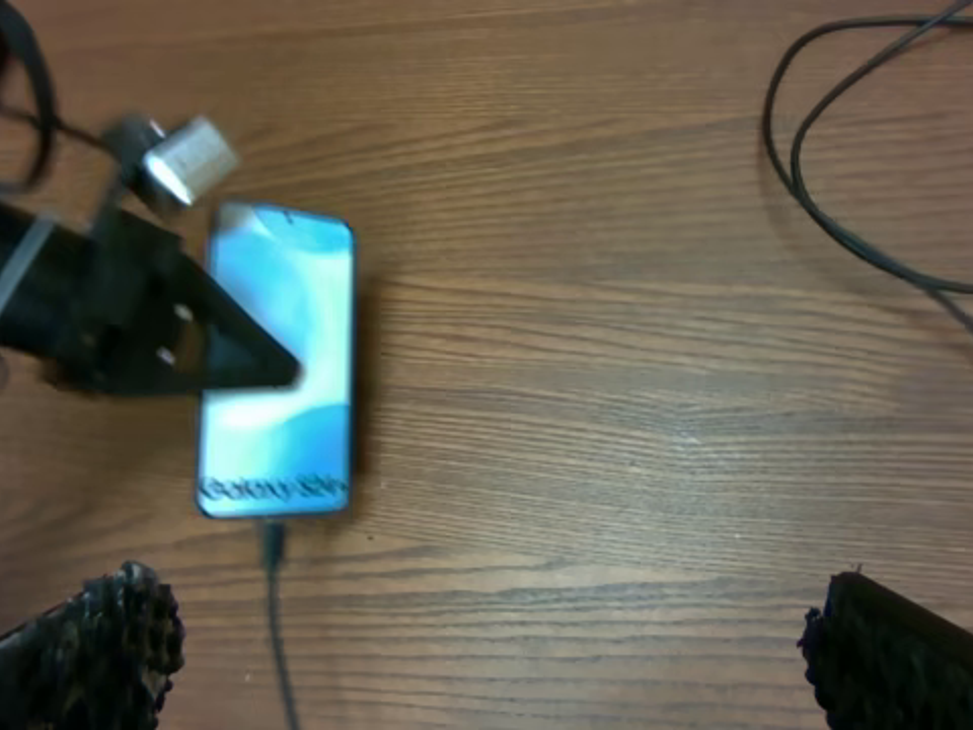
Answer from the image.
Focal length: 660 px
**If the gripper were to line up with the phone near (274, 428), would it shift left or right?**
left

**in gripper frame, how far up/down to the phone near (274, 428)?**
down by 3.7 inches

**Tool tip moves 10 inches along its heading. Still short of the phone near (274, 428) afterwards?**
no

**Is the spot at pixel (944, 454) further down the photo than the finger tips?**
no

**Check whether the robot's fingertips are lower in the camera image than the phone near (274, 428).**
yes

